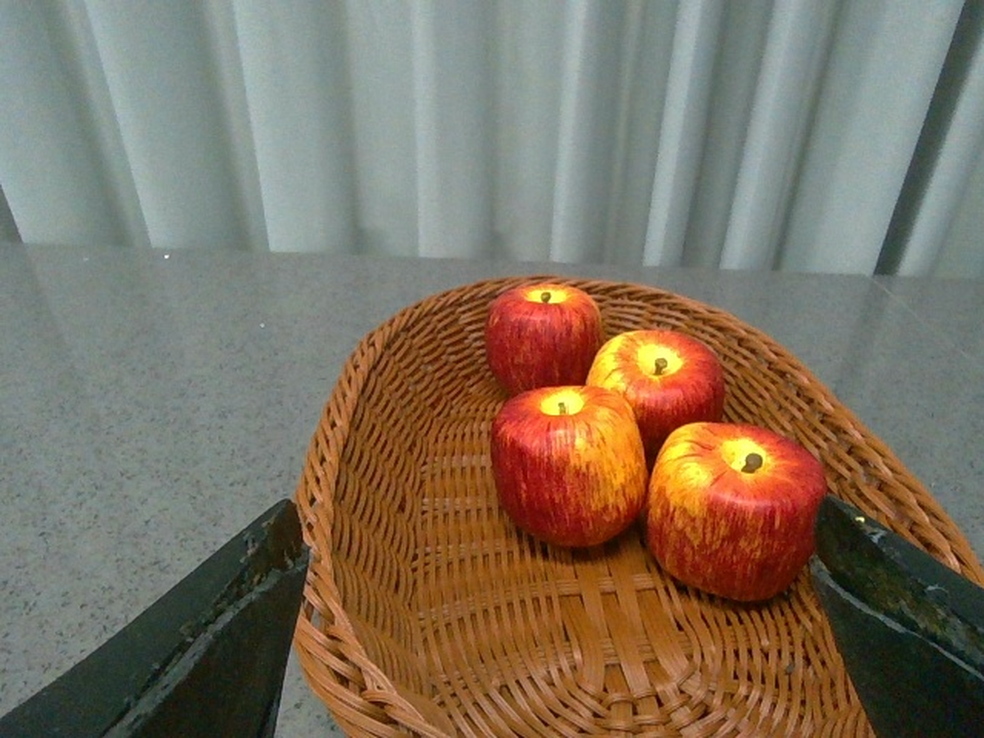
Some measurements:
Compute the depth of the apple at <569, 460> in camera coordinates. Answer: Around 24.8 cm.
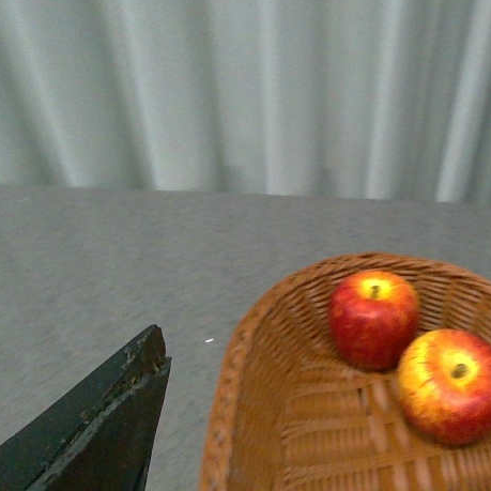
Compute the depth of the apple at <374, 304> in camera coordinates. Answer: Around 30.8 cm.
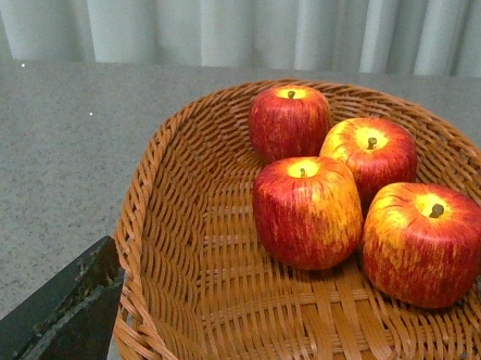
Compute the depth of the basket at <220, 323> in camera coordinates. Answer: Around 24.3 cm.
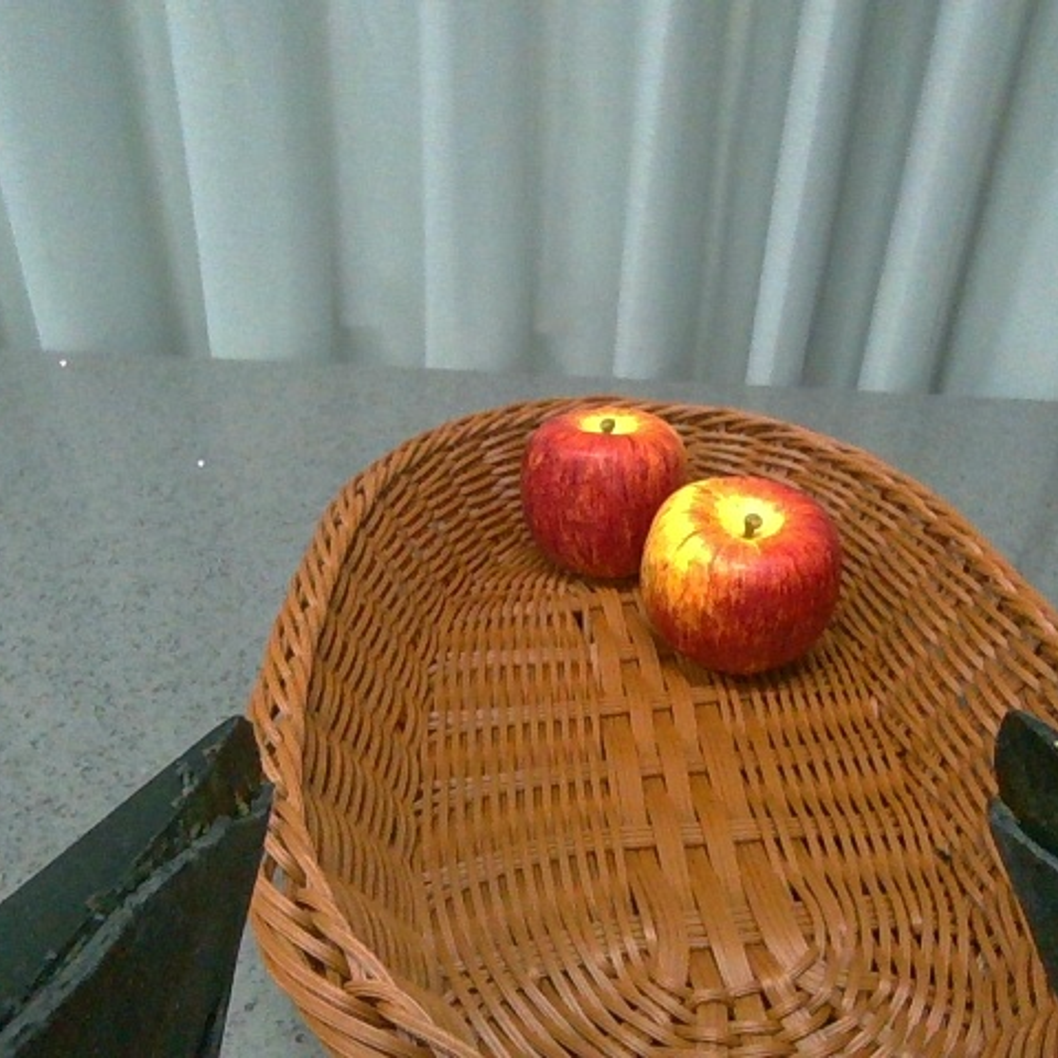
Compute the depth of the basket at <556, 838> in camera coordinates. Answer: Around 26.1 cm.
